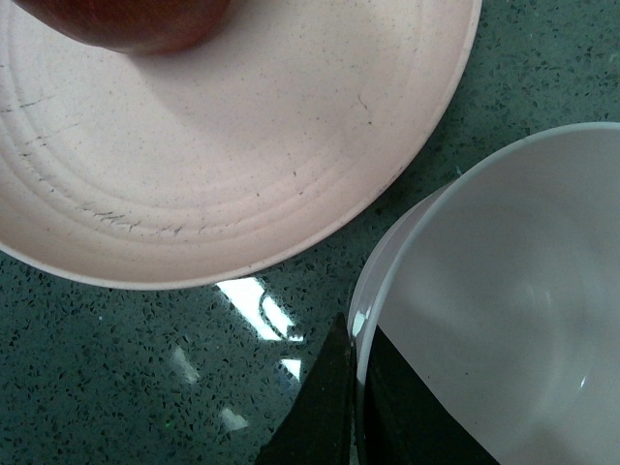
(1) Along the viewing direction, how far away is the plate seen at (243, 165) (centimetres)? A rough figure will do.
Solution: 16 centimetres
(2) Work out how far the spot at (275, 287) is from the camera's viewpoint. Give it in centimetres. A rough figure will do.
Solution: 16 centimetres
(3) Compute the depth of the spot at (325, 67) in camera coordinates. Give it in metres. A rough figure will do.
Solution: 0.16 metres
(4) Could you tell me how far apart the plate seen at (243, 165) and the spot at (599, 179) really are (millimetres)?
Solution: 121 millimetres
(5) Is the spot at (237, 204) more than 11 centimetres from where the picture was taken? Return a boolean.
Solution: True
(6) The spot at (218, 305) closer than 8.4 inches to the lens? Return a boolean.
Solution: True
